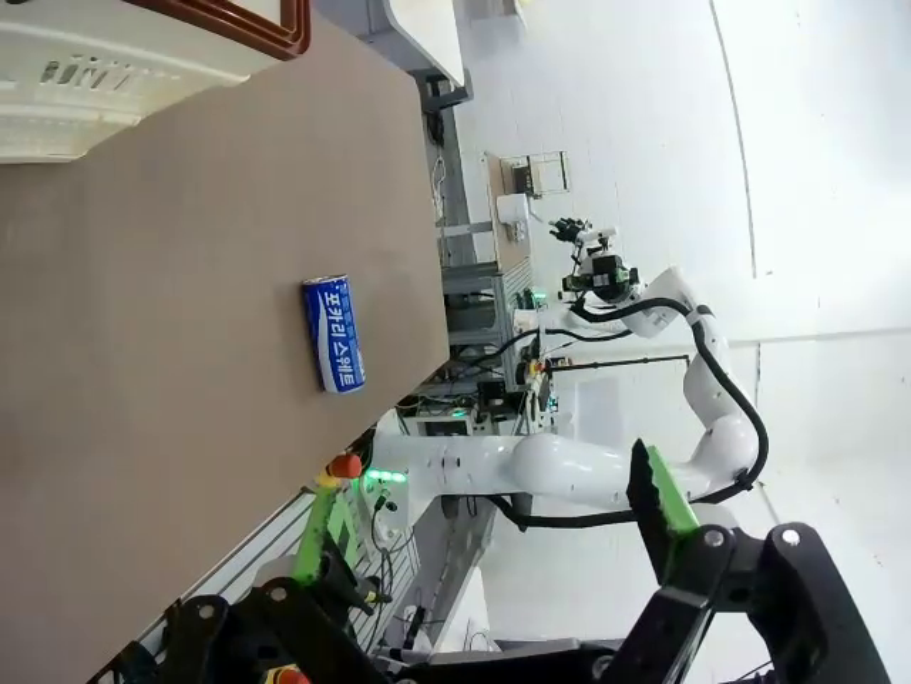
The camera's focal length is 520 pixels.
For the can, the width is 52 mm.
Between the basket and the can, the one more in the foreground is the basket.
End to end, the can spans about 134 mm.
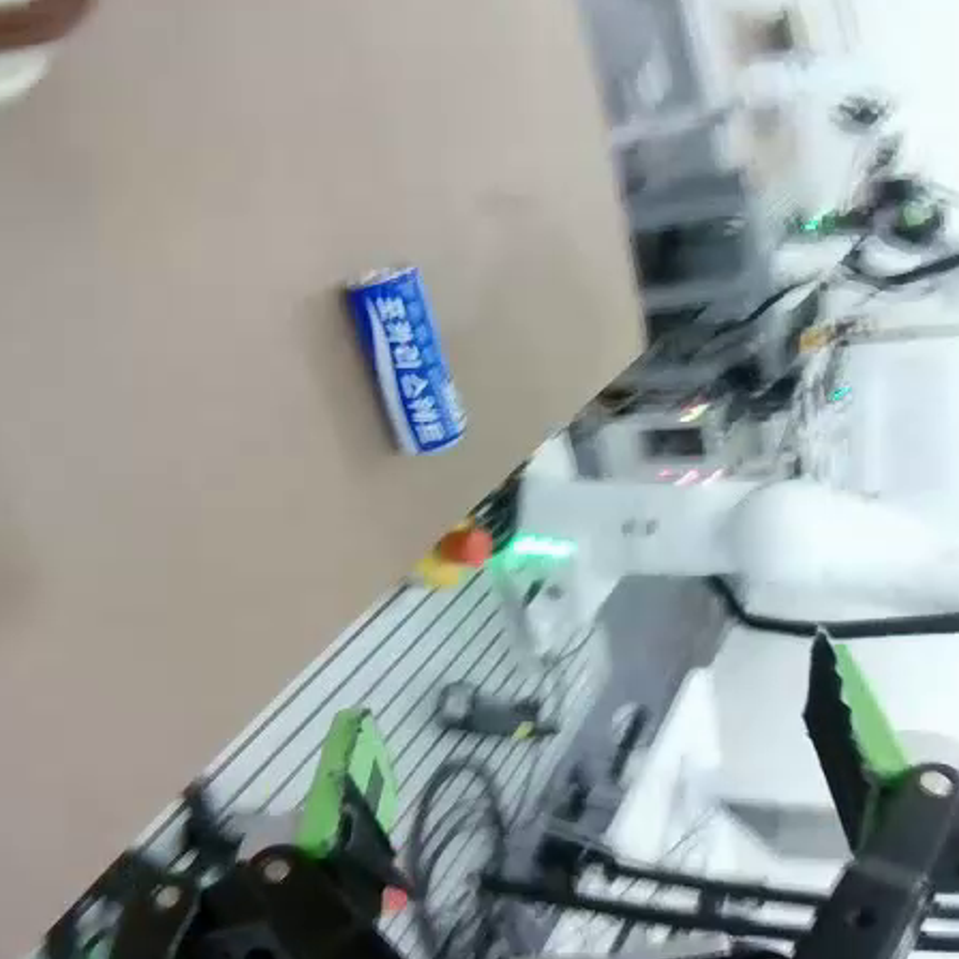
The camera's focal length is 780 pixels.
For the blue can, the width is 51 mm.
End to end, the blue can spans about 133 mm.
